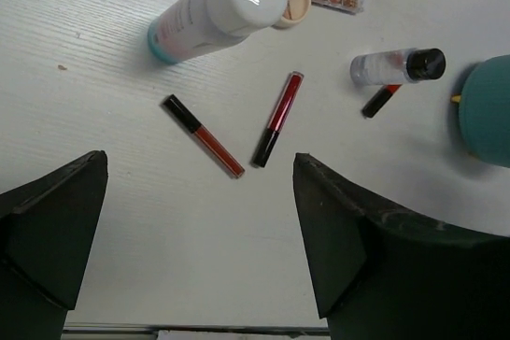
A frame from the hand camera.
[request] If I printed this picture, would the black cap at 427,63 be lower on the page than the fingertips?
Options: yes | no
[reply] no
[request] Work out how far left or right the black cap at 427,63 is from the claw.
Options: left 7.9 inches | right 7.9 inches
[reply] right 7.9 inches
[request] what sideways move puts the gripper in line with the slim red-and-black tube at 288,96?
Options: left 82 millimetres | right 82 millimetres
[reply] right 82 millimetres
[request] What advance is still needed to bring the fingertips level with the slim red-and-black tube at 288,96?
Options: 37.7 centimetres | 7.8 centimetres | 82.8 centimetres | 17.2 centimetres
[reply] 17.2 centimetres
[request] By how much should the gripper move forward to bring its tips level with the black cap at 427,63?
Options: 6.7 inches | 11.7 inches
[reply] 6.7 inches
